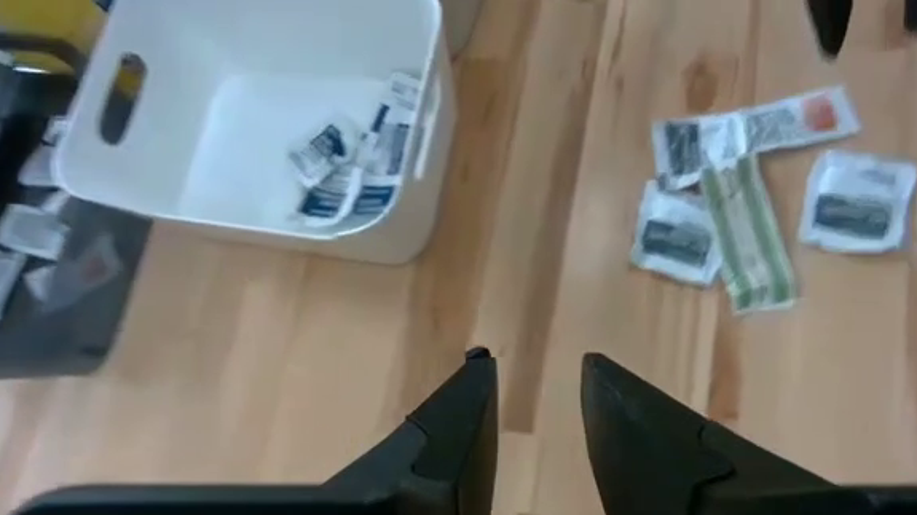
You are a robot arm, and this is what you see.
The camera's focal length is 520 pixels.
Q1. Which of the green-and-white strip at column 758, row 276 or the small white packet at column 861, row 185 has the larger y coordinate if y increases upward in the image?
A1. the small white packet

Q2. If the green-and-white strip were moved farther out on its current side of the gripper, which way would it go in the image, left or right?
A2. right

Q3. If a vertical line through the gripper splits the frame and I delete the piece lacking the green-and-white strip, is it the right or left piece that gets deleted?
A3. left

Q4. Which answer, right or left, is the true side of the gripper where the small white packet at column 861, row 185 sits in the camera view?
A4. right

